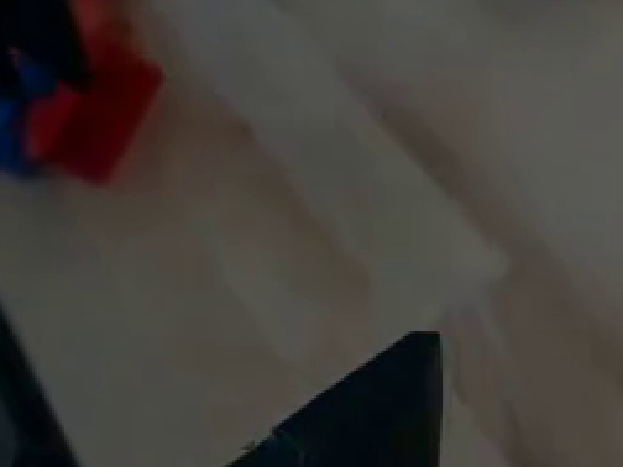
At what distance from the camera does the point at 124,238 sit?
40.0cm

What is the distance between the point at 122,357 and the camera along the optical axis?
381 mm

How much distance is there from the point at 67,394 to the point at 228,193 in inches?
4.54

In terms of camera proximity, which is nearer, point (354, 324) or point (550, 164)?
point (550, 164)

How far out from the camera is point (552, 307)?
0.279 metres

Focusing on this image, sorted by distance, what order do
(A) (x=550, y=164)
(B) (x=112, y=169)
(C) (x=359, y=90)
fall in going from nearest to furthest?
(A) (x=550, y=164)
(C) (x=359, y=90)
(B) (x=112, y=169)

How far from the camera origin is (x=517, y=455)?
0.272 meters

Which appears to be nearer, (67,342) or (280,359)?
(280,359)

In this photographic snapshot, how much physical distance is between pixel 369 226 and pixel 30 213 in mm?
192

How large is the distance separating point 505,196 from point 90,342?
8.03 inches

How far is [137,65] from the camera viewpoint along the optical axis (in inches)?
16.08

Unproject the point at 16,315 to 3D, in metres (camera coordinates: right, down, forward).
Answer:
(-0.136, 0.039, 0.424)

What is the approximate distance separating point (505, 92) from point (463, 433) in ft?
0.438

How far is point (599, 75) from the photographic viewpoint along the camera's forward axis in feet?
0.958

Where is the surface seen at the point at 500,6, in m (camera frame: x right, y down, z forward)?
(0.078, -0.094, 0.323)

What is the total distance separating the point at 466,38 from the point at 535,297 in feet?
0.380

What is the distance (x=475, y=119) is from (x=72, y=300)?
209 millimetres

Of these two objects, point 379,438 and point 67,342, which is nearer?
point 379,438

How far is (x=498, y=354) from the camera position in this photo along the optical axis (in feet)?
0.937

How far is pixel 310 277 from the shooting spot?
1.111 feet

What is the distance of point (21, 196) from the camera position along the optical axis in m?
0.446

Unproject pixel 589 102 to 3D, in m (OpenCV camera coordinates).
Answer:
(0.105, -0.050, 0.291)

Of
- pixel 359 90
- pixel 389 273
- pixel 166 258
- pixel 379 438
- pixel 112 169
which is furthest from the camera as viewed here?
pixel 112 169
